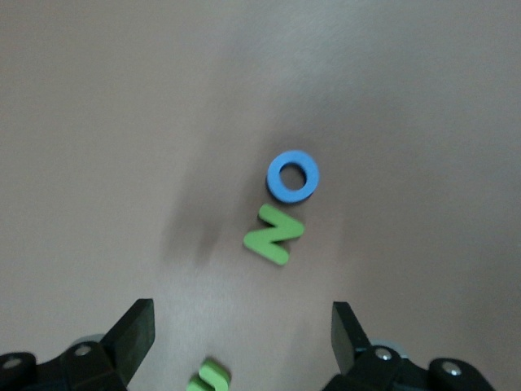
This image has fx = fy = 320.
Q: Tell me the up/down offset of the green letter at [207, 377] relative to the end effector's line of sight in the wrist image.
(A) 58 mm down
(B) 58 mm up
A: (A)
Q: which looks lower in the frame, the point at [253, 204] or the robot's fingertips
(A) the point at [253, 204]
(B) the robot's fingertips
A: (B)
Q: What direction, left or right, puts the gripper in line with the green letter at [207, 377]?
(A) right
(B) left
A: (B)
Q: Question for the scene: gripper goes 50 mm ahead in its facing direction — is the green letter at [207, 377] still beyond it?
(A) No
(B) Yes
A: (A)
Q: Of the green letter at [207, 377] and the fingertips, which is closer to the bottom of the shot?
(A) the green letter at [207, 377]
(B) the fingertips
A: (A)
